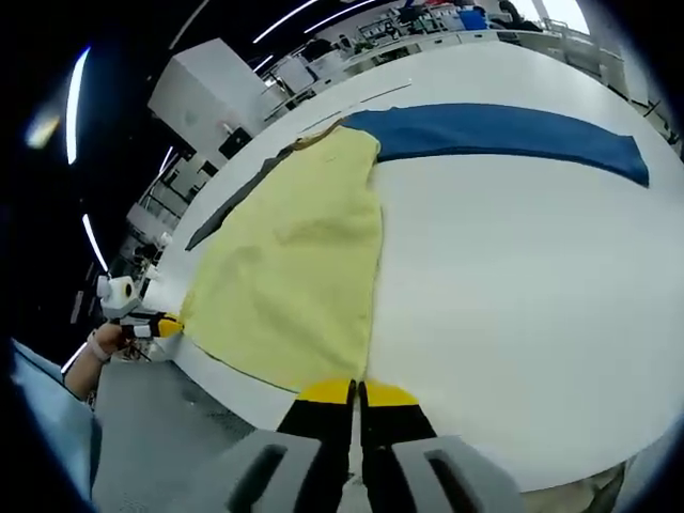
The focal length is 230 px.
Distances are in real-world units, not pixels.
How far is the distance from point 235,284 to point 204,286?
0.400ft

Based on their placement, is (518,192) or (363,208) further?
(363,208)

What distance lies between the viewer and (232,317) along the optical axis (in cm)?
21.9

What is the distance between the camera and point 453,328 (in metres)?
0.107

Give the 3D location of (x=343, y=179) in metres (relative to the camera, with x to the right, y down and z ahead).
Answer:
(-0.011, -0.102, 0.228)

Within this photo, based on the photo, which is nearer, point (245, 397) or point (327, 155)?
point (245, 397)

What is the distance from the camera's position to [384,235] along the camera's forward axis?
0.164 meters

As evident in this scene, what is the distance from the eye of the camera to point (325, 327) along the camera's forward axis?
148mm

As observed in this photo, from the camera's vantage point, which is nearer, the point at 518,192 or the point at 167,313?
the point at 518,192

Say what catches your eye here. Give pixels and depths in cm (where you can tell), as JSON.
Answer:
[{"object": "blue sleeve", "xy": [502, 130], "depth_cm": 14.9}, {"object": "white cabinet", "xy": [207, 92]}]

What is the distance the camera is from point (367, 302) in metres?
0.141

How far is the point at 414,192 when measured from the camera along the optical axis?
0.170m

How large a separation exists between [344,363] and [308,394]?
4.1cm

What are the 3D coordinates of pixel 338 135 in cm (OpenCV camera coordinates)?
(-2.6, -22.7, 31.9)

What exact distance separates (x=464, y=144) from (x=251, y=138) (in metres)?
2.822

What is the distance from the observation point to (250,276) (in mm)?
235

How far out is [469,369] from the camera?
0.303ft

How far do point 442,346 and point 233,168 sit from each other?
1.064 meters
